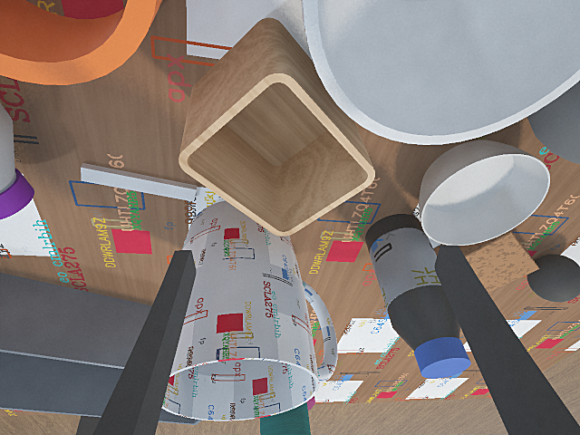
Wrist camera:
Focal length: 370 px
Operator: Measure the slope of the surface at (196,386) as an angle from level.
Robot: 89 degrees
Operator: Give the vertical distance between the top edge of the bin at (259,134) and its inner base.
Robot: 58 millimeters
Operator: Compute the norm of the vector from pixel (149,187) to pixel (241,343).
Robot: 122 millimeters
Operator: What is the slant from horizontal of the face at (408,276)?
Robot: 90 degrees
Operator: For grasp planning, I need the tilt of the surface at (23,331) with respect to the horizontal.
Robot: 90 degrees
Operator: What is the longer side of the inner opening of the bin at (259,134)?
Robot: 67 millimeters
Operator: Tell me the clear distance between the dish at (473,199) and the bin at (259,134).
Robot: 64 millimeters
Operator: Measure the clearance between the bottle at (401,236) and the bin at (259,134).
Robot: 93 millimeters
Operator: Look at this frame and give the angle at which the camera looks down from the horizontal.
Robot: 44 degrees
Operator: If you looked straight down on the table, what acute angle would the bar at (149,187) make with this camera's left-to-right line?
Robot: 20 degrees
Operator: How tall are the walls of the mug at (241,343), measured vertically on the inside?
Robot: 115 millimeters
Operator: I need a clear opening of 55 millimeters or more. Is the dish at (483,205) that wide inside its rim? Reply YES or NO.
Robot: YES
